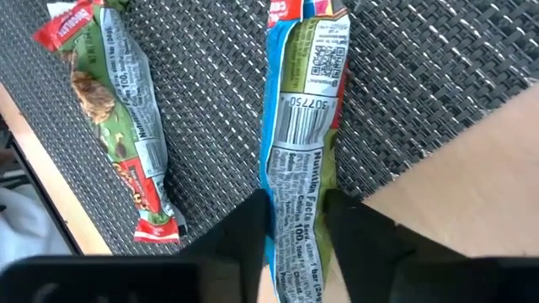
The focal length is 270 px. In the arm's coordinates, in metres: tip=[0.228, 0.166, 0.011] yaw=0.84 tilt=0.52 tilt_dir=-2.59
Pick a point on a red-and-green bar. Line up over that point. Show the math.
Red-and-green bar: at (118, 126)
Spot straight below the gripper: (297, 199)
Offset right in the image ≈ -0.095 m
Offset up in the image ≈ 0.025 m
Image right, in the arm's axes = (cos(yaw), sin(yaw)) = (cos(0.84), sin(0.84)) = (0.667, 0.745)
Image up, in the arm's axes = (-sin(yaw), cos(yaw)) = (-0.745, 0.667)
Move = offset right · image right + offset up · image up = -0.095 · (0.667, 0.745) + 0.025 · (-0.745, 0.667) = (-0.082, -0.054) m
Goal = tip + move = (0.228, 0.166) + (-0.082, -0.054) = (0.146, 0.112) m
Length of the move = √((-0.082)² + (-0.054)²) = 0.098 m
Already lined up (within 0.02 m)? 0.098 ≥ 0.02, so no
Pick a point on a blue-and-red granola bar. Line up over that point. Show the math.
Blue-and-red granola bar: at (296, 144)
Spot straight below the gripper: (297, 199)
Offset right in the image ≈ 0.004 m
Offset up in the image ≈ 0.025 m
Image right, in the arm's axes = (cos(yaw), sin(yaw)) = (cos(0.84), sin(0.84)) = (0.667, 0.745)
Image up, in the arm's axes = (-sin(yaw), cos(yaw)) = (-0.745, 0.667)
Move = offset right · image right + offset up · image up = 0.004 · (0.667, 0.745) + 0.025 · (-0.745, 0.667) = (-0.016, 0.020) m
Goal = tip + move = (0.228, 0.166) + (-0.016, 0.020) = (0.212, 0.186) m
Length of the move = √((-0.016)² + 0.020²) = 0.026 m
Already lined up (within 0.02 m)? 0.026 ≥ 0.02, so no
